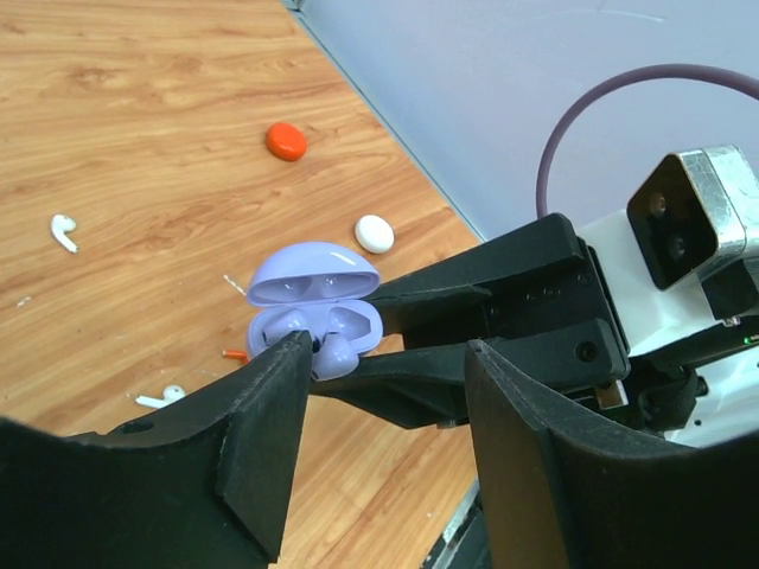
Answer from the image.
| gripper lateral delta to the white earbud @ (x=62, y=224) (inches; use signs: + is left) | 10.2 |
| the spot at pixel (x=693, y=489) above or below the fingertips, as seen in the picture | below |
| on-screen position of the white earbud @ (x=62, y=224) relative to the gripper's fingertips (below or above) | above |
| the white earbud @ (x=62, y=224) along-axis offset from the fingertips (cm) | 18.3 |
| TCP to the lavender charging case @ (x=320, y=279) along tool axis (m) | 0.021 |
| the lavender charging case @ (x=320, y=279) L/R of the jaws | left |
